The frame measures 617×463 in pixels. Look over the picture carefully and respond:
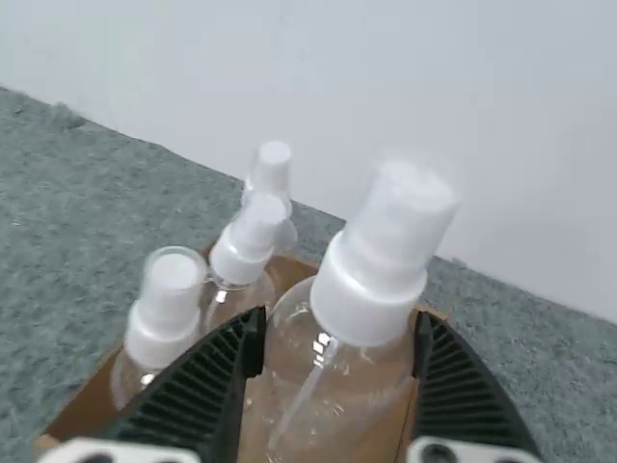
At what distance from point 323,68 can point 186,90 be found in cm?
14.0

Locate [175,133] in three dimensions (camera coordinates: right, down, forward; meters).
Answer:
(-0.142, -0.098, 0.434)

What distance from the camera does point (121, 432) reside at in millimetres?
77

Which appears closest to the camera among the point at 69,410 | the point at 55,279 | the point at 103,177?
the point at 69,410

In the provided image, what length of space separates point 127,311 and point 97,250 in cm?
6.7

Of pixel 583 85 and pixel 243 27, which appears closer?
pixel 583 85

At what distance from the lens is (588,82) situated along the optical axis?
10.80 inches

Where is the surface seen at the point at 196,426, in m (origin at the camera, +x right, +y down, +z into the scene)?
(-0.023, 0.036, 0.081)

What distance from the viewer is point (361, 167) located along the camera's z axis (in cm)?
37.5

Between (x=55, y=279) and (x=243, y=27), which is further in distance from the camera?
(x=243, y=27)

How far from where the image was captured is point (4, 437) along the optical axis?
229 millimetres

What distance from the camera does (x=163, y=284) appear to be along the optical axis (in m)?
0.137

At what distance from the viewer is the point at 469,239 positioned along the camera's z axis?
37.4 centimetres

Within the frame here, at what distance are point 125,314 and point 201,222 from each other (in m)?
0.108

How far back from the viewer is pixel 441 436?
0.082 m

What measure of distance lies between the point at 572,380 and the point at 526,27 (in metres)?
0.245

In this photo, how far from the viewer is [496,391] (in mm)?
93
